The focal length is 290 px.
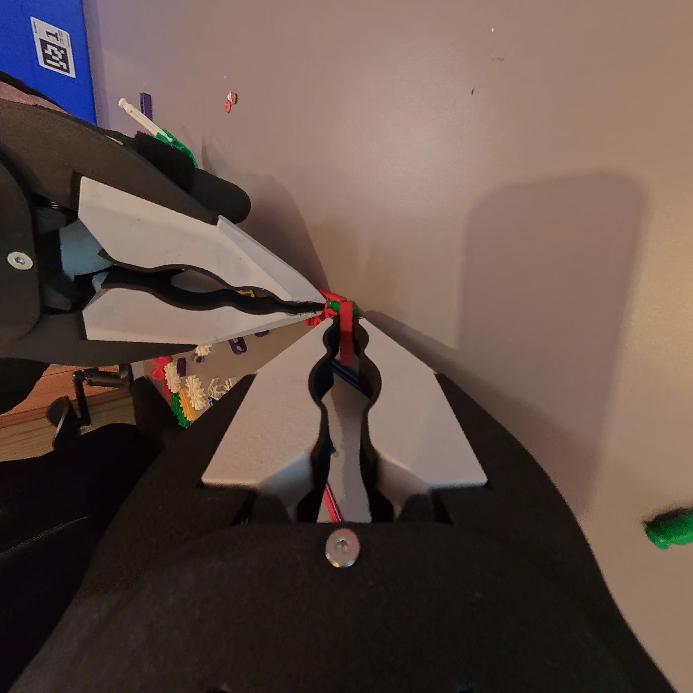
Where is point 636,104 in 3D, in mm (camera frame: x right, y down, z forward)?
(78, -65, 78)

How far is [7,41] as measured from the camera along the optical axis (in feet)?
0.98

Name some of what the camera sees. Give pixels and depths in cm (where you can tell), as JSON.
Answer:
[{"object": "red connector", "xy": [347, 335], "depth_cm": 14.3}, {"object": "green rod", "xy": [335, 306]}, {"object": "blue box", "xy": [22, 75]}]

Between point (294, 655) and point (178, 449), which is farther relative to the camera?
point (178, 449)

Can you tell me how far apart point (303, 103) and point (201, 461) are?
176 millimetres

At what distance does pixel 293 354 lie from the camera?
0.339 feet

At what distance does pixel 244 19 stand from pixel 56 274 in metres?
0.18

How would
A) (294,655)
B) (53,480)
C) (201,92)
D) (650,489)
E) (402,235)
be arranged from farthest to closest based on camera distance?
1. (53,480)
2. (201,92)
3. (402,235)
4. (650,489)
5. (294,655)

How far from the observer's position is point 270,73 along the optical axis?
0.16 meters

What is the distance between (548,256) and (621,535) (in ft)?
0.32

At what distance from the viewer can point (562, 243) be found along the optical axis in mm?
94

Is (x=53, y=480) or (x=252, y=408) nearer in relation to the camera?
(x=252, y=408)

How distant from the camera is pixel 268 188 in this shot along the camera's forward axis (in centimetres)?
18.2

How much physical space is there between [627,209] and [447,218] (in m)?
0.05

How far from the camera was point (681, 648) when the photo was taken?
0.304ft

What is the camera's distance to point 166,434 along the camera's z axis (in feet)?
1.20

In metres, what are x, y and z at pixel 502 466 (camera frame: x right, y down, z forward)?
(0.036, 0.028, 0.067)

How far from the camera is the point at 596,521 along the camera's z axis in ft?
0.33
